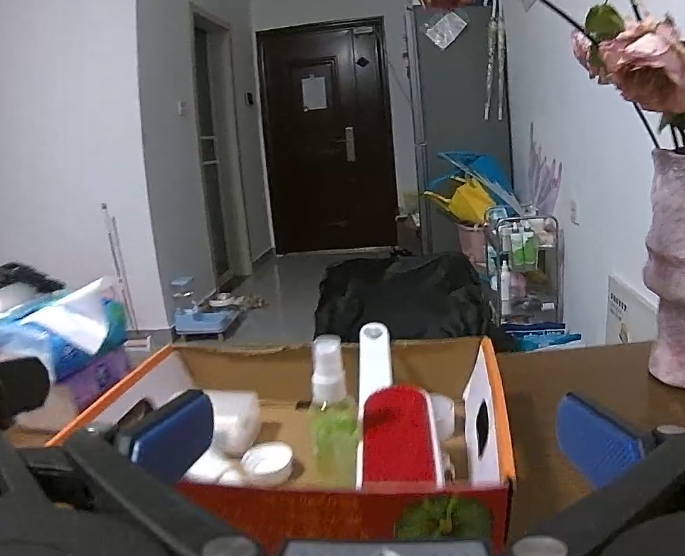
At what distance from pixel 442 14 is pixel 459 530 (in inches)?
116.72

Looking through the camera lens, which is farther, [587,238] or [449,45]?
[449,45]

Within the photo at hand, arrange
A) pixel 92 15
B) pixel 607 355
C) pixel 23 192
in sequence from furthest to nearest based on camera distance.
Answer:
pixel 23 192 → pixel 92 15 → pixel 607 355

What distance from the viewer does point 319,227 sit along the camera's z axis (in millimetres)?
4819

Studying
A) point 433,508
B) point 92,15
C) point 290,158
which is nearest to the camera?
point 433,508

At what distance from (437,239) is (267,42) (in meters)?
2.70

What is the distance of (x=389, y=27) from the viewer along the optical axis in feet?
14.09

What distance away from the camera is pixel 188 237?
3221 mm

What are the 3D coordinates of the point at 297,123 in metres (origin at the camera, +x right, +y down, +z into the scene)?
(-0.416, -1.383, 4.620)

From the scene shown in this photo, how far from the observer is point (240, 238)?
4.04m

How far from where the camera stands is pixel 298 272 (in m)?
4.16

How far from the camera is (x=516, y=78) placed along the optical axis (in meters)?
2.53

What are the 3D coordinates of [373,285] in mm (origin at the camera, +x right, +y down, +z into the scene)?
(92, 23, 1596)

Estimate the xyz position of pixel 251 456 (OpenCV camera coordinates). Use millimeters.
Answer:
(-77, 147, 418)

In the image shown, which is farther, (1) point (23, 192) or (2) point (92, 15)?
(1) point (23, 192)

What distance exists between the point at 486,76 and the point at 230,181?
2124 millimetres

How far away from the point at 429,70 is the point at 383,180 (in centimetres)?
189.9

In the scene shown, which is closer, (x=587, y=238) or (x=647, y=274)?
(x=647, y=274)

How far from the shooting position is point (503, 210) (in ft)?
7.39

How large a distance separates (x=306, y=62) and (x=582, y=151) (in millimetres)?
3456

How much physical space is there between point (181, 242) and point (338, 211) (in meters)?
1.93

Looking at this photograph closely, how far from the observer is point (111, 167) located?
265.7 centimetres

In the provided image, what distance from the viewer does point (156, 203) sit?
9.195ft
